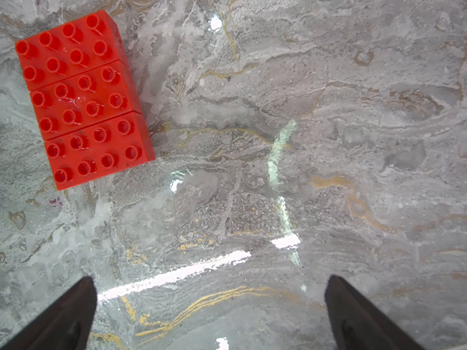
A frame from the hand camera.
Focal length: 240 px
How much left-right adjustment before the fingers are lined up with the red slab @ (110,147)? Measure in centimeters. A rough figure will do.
Left by 7 centimetres

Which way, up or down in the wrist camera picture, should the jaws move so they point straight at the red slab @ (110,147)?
Up

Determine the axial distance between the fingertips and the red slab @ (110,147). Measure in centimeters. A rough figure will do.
8 centimetres

